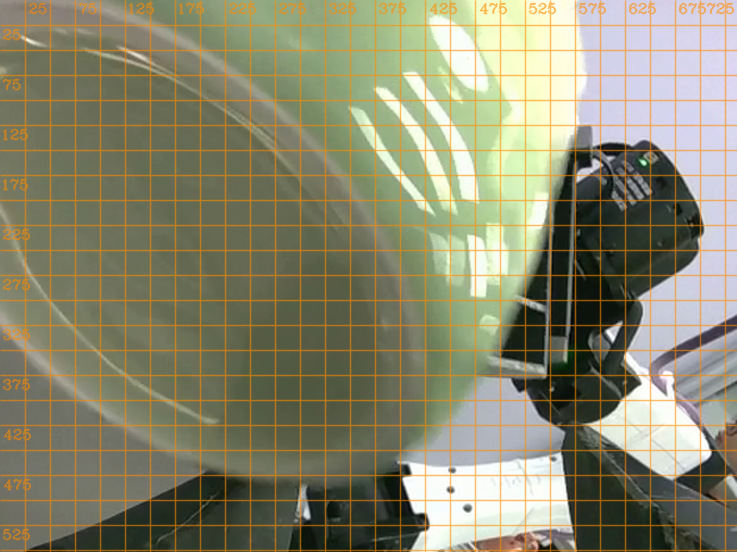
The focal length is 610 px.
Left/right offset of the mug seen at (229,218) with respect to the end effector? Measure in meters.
Left: 0.022 m.
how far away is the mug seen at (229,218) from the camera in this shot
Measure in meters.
Roughly 0.068 m.
